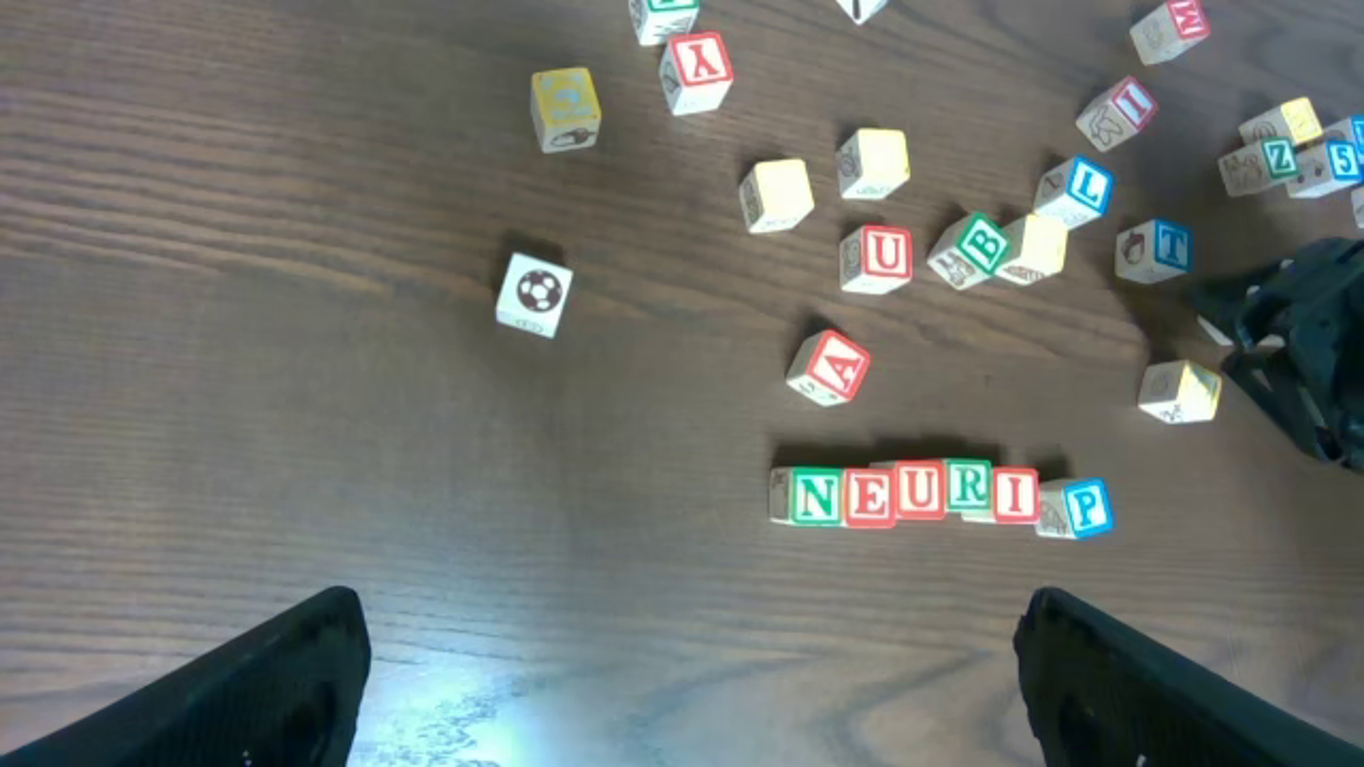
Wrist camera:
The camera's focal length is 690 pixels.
Grasp planning: width of the patterned cube @ x=879, y=246?
Just about 39 mm.

Looking at the yellow-faced cube @ x=565, y=109, how wide is it?
Roughly 33 mm.

Distance of the patterned cube @ x=879, y=246 relative to the yellow-faced cube @ x=565, y=109?
I get 184 mm.

